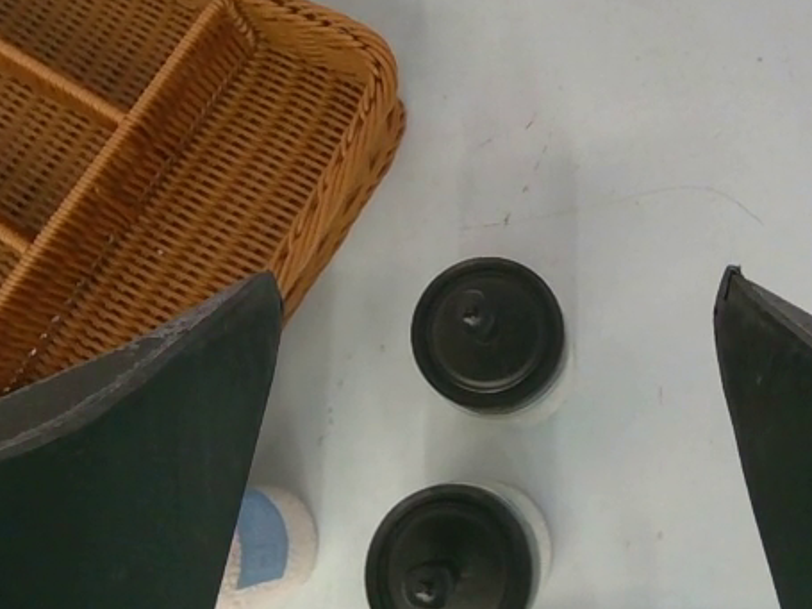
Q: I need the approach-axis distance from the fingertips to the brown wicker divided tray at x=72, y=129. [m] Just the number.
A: 0.259
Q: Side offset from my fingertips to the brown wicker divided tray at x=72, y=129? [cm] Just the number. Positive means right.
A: -26.7
